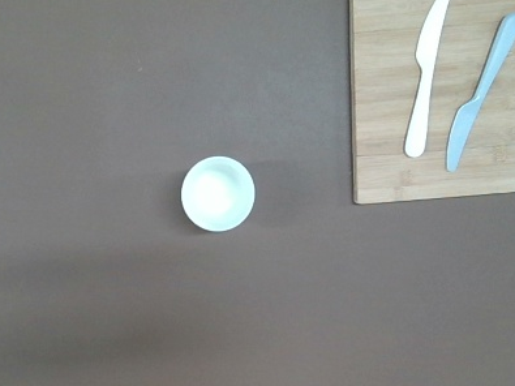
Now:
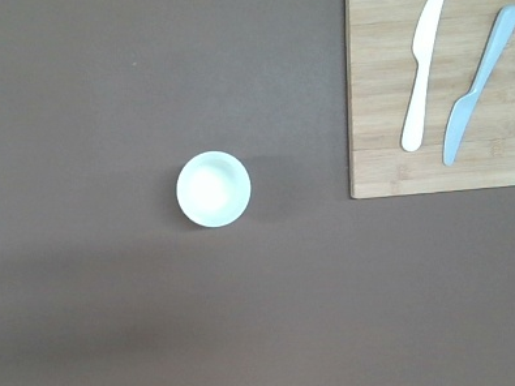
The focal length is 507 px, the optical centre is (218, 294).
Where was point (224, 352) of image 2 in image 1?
[227, 356]
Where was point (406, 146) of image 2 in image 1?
[409, 152]
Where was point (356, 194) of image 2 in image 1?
[359, 200]
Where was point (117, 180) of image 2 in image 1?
[122, 184]
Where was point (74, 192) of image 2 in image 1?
[80, 196]
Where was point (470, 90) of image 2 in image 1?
[473, 97]
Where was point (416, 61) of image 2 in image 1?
[420, 68]
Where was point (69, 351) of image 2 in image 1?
[73, 354]
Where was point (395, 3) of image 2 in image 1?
[399, 10]
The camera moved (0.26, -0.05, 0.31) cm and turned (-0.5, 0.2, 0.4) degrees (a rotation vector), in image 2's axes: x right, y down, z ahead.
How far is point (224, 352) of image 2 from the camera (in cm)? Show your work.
Match in image 1: (227, 356)
Lens distortion: small
Without the rotation = (227, 356) rotated by (0.5, -0.2, -0.4) degrees = (226, 351)
Shift in x = 226 - 224 = 2 px, too small to triangulate
Depth by eye ≈ 65.0 cm
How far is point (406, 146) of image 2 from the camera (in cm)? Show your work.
Match in image 1: (409, 152)
Lens distortion: small
Without the rotation = (409, 152) rotated by (0.5, -0.2, -0.4) degrees = (406, 146)
Shift in x = 406 - 406 = 0 px, too small to triangulate
Depth by eye ≈ 57.9 cm
